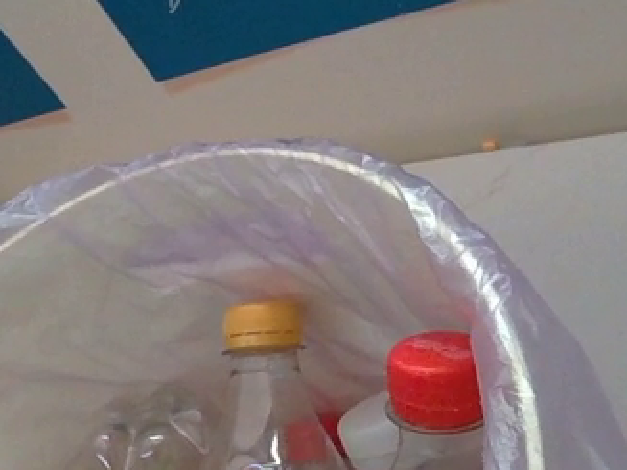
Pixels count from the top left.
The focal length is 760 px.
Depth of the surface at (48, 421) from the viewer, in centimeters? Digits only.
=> 31.4
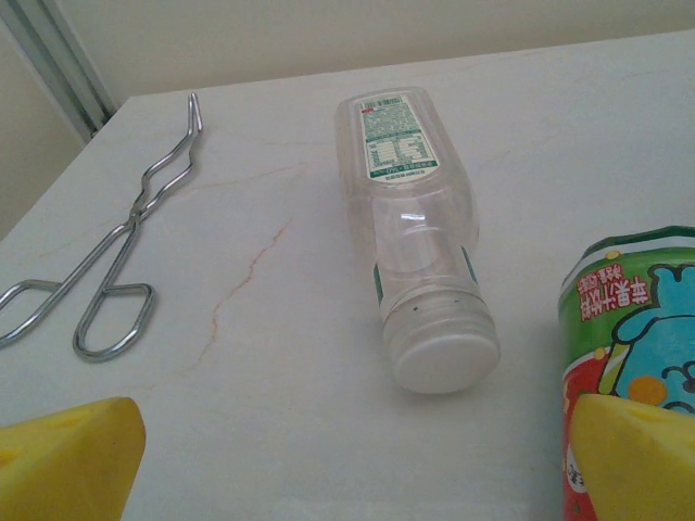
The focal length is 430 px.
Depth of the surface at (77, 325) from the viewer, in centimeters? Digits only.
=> 22.7
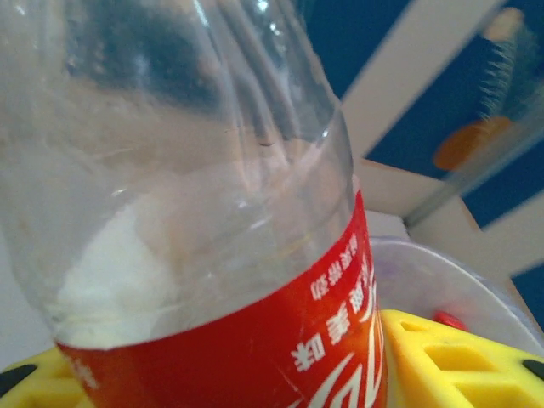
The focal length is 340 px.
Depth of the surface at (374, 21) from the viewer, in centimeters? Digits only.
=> 47.5
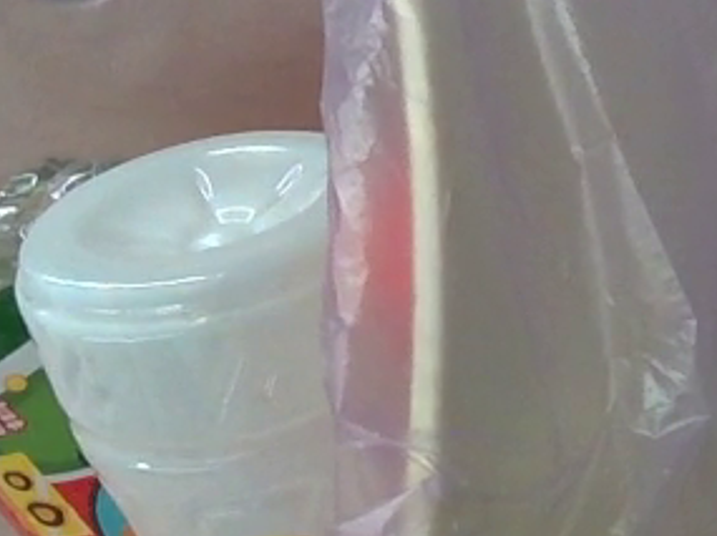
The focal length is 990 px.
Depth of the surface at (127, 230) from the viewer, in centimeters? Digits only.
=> 16.2
